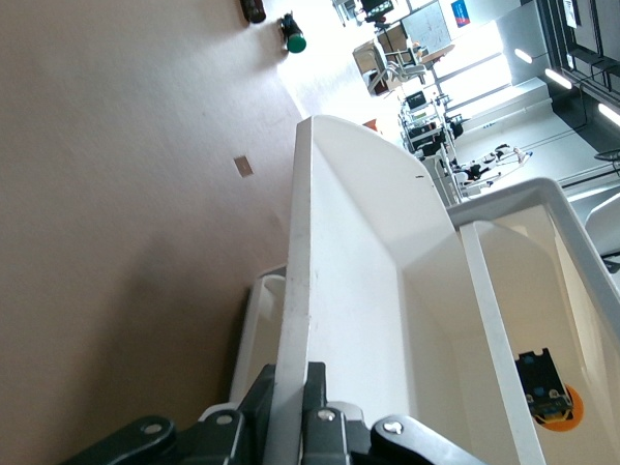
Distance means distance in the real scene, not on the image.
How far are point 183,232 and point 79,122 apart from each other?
0.372 feet

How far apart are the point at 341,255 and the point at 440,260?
0.363 ft

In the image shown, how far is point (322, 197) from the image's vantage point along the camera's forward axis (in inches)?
10.69

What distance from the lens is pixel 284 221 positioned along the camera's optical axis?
519 mm

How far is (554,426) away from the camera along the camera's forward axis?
0.867ft

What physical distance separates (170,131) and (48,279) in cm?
18.8

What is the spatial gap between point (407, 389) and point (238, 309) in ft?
0.569

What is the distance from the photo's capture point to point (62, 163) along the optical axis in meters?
0.265

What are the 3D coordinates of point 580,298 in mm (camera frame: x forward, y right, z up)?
(284, 196, -48)

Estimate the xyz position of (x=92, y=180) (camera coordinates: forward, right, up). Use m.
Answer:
(0.282, -0.152, 0.036)

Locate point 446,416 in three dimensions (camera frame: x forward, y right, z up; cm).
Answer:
(30.1, 10.4, -14.0)

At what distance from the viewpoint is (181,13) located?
1.512ft

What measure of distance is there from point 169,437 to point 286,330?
5.8 cm

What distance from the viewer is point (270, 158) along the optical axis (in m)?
0.545

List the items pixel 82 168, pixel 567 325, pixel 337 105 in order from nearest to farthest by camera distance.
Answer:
pixel 82 168 < pixel 567 325 < pixel 337 105

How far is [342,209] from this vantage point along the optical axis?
11.50 inches

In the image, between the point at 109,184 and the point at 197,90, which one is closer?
the point at 109,184

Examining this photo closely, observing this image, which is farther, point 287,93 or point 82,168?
point 287,93

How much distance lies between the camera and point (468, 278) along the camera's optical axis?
0.333 m

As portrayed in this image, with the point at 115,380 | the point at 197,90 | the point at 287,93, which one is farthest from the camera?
the point at 287,93

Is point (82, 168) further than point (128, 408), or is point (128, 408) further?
point (82, 168)

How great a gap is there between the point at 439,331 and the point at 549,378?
109 millimetres

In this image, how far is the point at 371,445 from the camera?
11.0 centimetres
